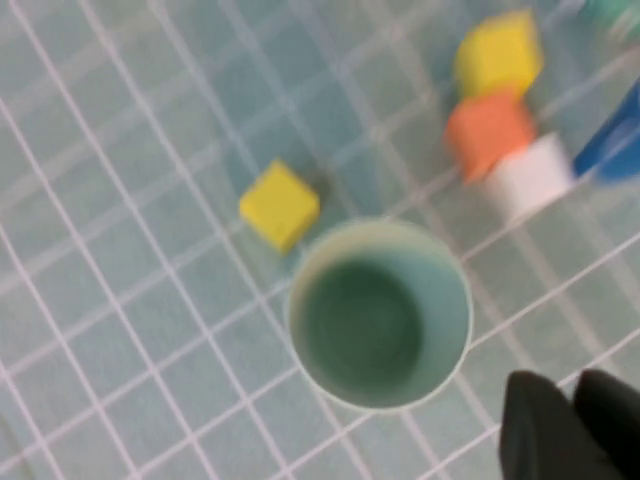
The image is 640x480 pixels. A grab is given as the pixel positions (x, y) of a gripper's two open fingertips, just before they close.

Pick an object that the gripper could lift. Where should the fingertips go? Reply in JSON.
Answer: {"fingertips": [[247, 182], [317, 243]]}

